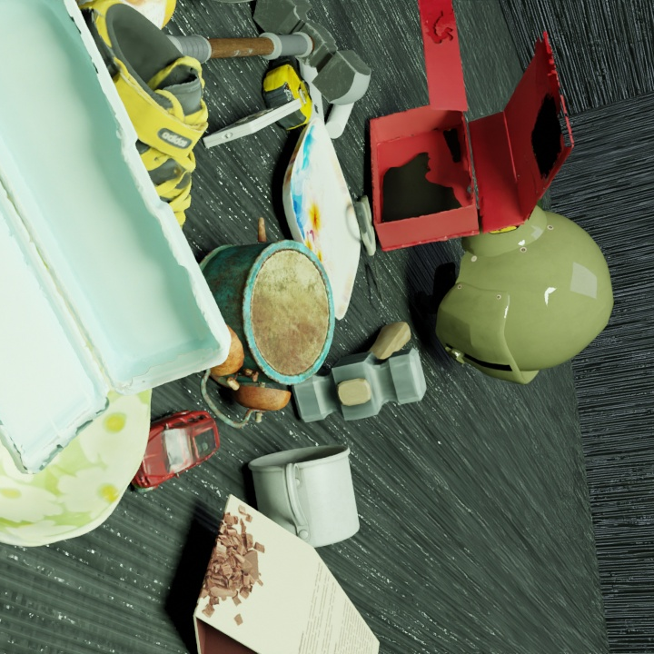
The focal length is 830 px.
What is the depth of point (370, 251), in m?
1.04
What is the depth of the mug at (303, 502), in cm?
66.9
